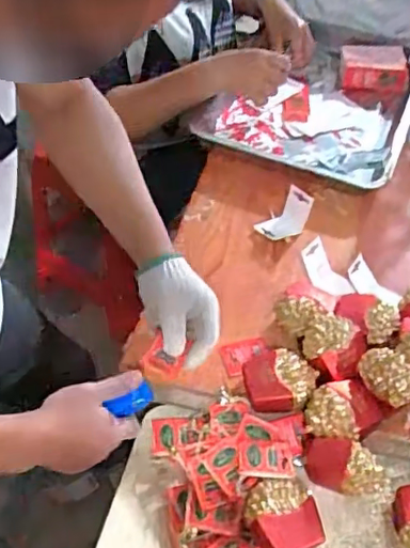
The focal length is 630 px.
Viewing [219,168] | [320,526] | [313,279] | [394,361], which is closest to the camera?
[320,526]

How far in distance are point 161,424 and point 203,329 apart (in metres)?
0.119

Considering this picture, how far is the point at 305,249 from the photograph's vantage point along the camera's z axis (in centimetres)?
85.2

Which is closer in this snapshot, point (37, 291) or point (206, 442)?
point (206, 442)

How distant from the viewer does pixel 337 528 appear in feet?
2.129

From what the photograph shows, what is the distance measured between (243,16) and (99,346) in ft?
2.376

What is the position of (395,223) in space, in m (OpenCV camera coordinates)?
(0.295, -0.077, 0.963)

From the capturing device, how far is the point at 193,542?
0.625m

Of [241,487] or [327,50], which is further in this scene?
[327,50]

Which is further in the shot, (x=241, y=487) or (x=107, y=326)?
(x=107, y=326)

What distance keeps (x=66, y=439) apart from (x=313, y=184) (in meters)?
0.567

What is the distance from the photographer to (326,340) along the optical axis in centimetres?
73.3

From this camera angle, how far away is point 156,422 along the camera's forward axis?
0.718 metres

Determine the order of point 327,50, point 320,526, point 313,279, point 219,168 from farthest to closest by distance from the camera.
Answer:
1. point 327,50
2. point 219,168
3. point 313,279
4. point 320,526

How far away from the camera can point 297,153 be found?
1049mm

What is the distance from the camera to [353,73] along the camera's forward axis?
3.941 feet

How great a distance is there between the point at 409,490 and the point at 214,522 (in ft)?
0.691

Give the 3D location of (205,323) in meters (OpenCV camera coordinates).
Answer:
(0.001, 0.058, 0.729)

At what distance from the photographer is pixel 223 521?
632mm

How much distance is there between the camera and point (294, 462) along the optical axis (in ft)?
2.230

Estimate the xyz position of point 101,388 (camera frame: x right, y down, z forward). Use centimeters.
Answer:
(-10.6, 11.9, 65.1)

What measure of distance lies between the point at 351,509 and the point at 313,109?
0.736 m

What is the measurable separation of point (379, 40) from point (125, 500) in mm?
1037
